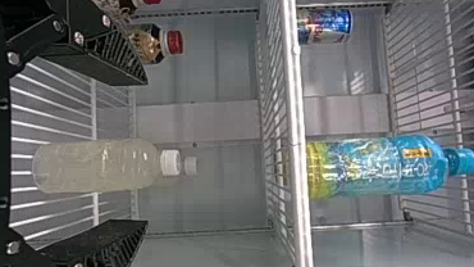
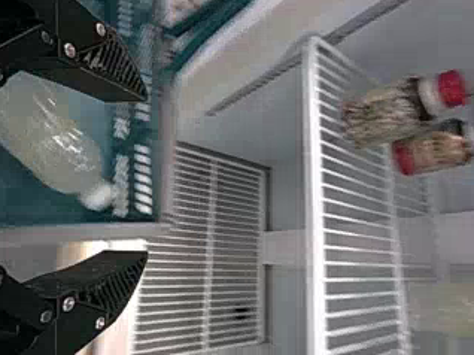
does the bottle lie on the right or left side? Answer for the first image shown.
Left
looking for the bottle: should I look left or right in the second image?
Right
